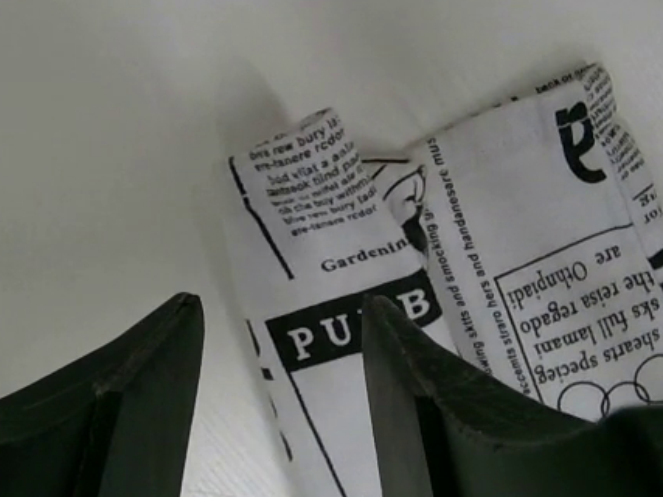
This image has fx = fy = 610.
estimated depth of pixel (550, 323)	8.6 inches
sensor-to-pixel (48, 41) distance	7.6 inches
camera range to pixel (579, 319)	8.6 inches
sensor-to-pixel (281, 381) distance	7.9 inches
sensor-to-pixel (350, 107) distance	8.0 inches
distance pixel (48, 41) to pixel (300, 457)	6.4 inches
distance camera to pixel (300, 457)	8.3 inches
range pixel (281, 381) to pixel (497, 471)	6.2 inches
